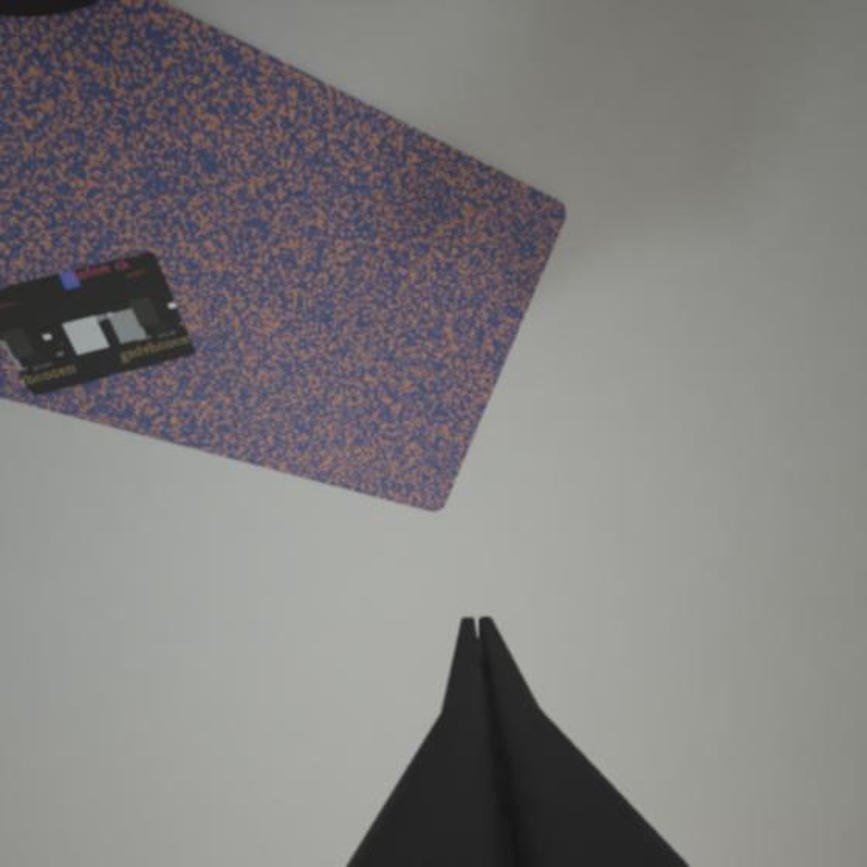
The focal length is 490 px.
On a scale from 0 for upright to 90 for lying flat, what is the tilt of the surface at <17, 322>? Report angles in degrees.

90 deg

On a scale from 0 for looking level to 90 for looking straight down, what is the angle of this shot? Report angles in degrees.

68 deg

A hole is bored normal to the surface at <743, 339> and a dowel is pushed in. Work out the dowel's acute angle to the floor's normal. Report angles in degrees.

0 deg

